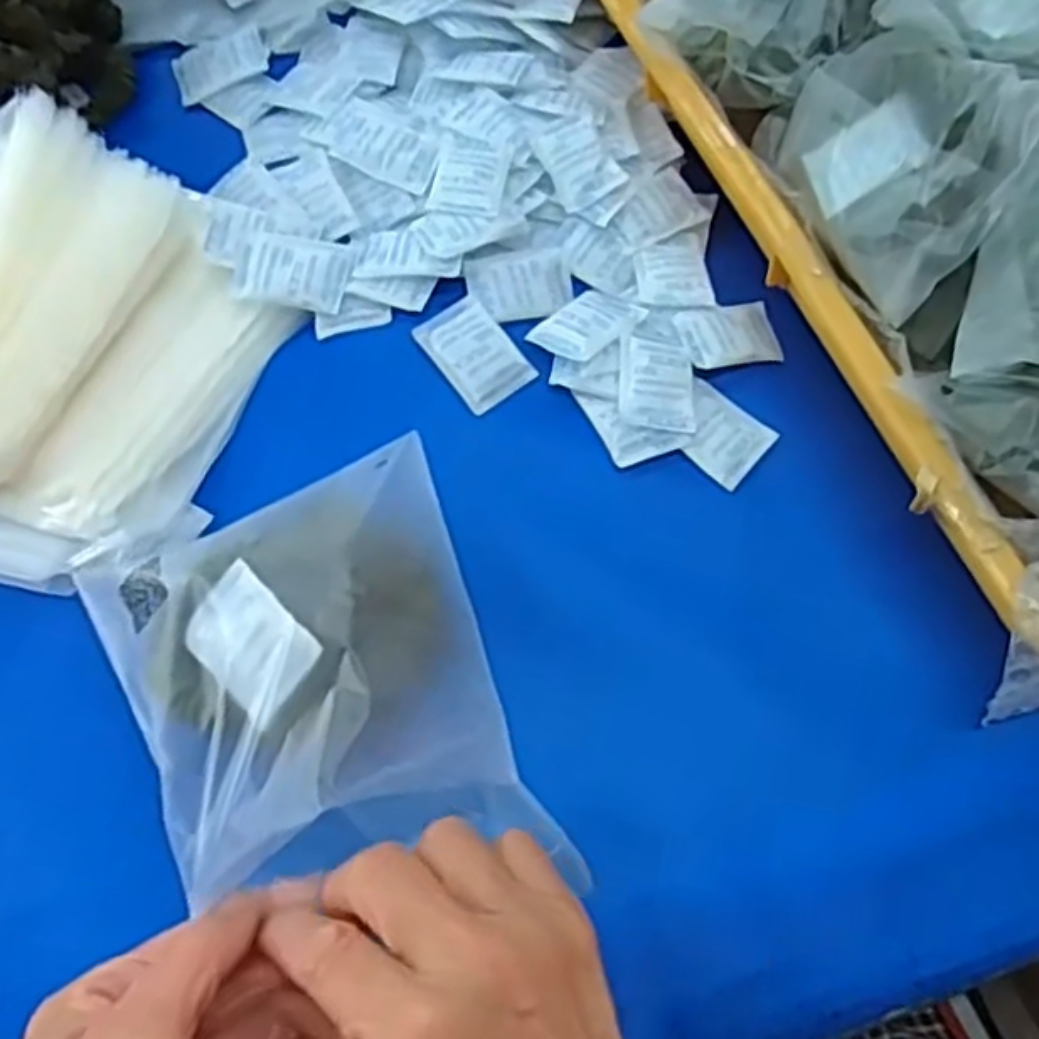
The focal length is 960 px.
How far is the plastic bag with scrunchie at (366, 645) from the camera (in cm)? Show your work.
Endpoints: (401, 437), (580, 892)
Real span ≈ 15.8 cm
Apparent span = √((580 − 401)² + (892 − 437)²) = 489 px
Distance = focal length × real span ÷ apparent span = 960 × 15.8 ÷ 489 = 31.0 cm
